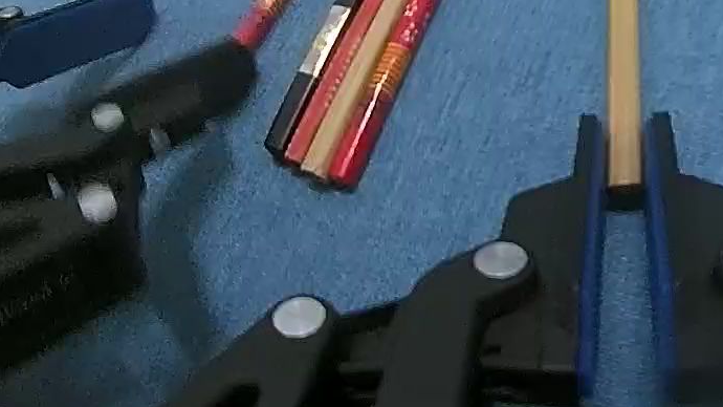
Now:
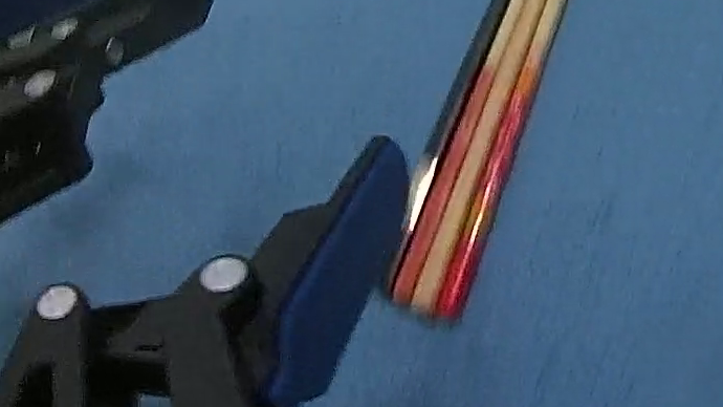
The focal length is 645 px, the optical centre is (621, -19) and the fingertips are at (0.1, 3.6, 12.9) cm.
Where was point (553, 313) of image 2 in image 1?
[464, 184]
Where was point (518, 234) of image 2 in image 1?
[433, 93]
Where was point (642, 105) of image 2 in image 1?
out of view
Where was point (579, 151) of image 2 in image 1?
[513, 0]
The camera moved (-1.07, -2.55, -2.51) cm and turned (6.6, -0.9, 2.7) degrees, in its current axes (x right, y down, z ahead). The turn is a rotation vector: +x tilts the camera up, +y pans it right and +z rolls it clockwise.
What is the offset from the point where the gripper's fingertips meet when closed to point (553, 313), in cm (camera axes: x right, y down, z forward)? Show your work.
In image 1: (464, 184)
Lens distortion: large, but it has little effect on this depth
With the camera's turn undone = (464, 184) rotated by (-6.6, 0.9, -2.7) degrees = (480, 276)
Shift in x = 480 − 553 = -73 px
Pixels from centre = 480 − 621 = -141 px
Depth = (focal length × move right − pixels from centre × move ahead) ÷ shift = (645 × (-1.07) − (-141) × (-2.51)) ÷ (-73) = (-690.15 − 353.91) ÷ (-73) = -1044.06 ÷ (-73) = 14.3 cm
Right of the camera ≈ -1.7 cm
Down from the camera ≈ 8.2 cm
Offset = (right, down, depth) − fingertips = (-1.7, 8.2, 14.3) − (0.1, 3.6, 12.9) = (-1.8, 4.6, 1.4) cm
Between the fingers? no
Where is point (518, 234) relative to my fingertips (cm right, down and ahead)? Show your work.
In image 1: (433, 93)
Lens distortion: large, but it has little effect on this depth
With the camera's turn undone = (433, 93) rotated by (-6.6, 0.9, -2.7) degrees = (446, 180)
Shift in x = 446 − 518 = -72 px
Pixels from centre = 446 − 621 = -175 px
Depth = (focal length × move right − pixels from centre × move ahead) ÷ shift = (645 × (-1.07) − (-175) × (-2.51)) ÷ (-72) = (-690.15 − 439.25) ÷ (-72) = -1129.4 ÷ (-72) = 15.7 cm
Right of the camera ≈ -2.7 cm
Down from the camera ≈ 6.6 cm
Offset = (right, down, depth) − fingertips = (-2.7, 6.6, 15.7) − (0.1, 3.6, 12.9) = (-2.8, 3.0, 2.8) cm
Between the fingers? no
